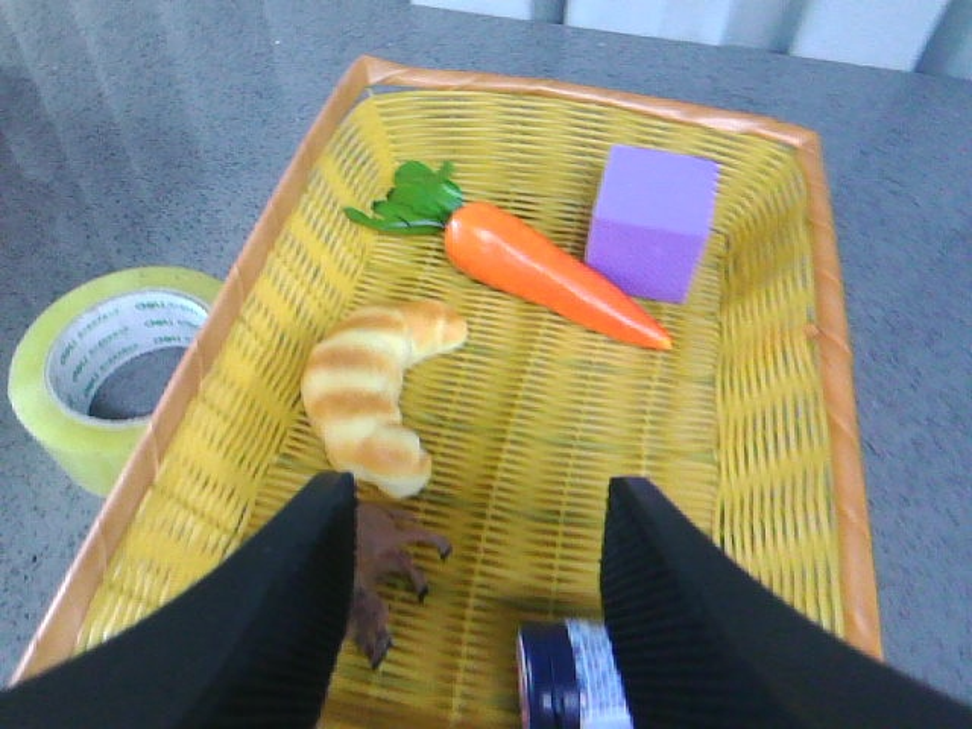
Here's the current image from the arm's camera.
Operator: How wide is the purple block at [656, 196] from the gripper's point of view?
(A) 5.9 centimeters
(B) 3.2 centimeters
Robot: (A) 5.9 centimeters
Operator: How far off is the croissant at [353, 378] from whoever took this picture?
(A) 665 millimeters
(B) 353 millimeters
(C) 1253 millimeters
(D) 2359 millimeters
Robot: (B) 353 millimeters
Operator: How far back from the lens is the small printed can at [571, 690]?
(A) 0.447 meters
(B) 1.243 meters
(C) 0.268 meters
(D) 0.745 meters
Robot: (C) 0.268 meters
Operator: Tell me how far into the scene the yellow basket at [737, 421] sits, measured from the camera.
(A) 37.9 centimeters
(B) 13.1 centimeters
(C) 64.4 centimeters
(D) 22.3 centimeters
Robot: (A) 37.9 centimeters
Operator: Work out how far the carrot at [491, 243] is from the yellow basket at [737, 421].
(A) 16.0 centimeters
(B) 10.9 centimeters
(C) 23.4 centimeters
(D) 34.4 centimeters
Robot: (A) 16.0 centimeters
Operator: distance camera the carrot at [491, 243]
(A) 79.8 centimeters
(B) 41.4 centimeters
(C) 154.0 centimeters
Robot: (B) 41.4 centimeters
